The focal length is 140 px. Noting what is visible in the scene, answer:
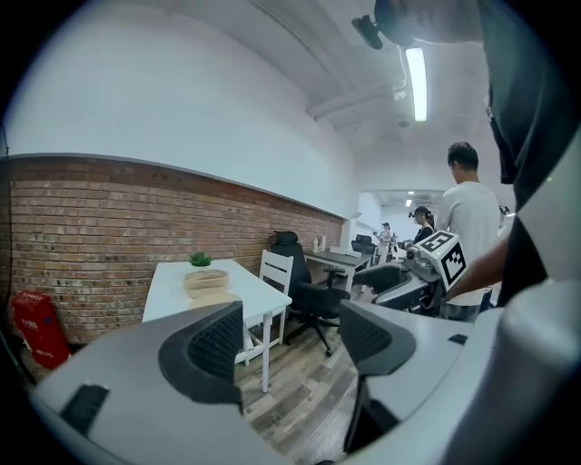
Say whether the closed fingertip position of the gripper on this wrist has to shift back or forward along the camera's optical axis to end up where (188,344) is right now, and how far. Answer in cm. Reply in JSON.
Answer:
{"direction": "back", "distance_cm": 7.1}

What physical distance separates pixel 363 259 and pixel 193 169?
2.15 m

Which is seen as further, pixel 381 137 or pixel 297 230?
pixel 381 137

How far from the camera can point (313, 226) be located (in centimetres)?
218.9

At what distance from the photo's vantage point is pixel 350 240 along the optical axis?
2.97 metres

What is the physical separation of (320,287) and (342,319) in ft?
3.60

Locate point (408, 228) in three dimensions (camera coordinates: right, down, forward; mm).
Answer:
(4677, -200, 4544)

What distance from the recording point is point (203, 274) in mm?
617

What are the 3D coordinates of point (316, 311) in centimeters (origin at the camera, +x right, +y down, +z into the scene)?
(20.4, 67.3, 107.1)

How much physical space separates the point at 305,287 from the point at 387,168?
2.95 meters

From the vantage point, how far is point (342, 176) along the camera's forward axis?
8.312 ft

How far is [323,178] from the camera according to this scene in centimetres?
204.4

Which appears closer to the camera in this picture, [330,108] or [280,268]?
[280,268]

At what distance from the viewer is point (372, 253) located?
7.980ft

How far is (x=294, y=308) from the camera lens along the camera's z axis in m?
1.15

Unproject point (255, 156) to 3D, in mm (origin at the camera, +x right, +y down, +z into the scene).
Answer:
(-346, -722, 1168)

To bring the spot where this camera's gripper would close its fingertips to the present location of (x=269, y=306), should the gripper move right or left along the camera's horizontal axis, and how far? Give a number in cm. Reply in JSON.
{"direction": "left", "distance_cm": 10.9}

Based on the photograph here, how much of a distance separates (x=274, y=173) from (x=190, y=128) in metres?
0.86

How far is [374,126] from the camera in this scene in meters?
1.96

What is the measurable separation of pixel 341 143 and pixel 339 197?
1.20 m

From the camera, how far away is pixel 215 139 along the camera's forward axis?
2.886 feet

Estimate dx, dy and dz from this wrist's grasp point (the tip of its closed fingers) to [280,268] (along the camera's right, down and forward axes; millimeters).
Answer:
(-118, 258, 1082)

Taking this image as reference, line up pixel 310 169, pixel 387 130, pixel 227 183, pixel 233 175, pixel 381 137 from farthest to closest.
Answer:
pixel 381 137 → pixel 387 130 → pixel 310 169 → pixel 227 183 → pixel 233 175

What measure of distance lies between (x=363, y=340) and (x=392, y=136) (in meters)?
3.49

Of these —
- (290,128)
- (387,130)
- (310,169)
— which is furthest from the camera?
(387,130)

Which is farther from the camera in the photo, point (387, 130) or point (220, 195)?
point (387, 130)

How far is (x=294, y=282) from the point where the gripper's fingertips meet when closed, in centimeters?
119.4
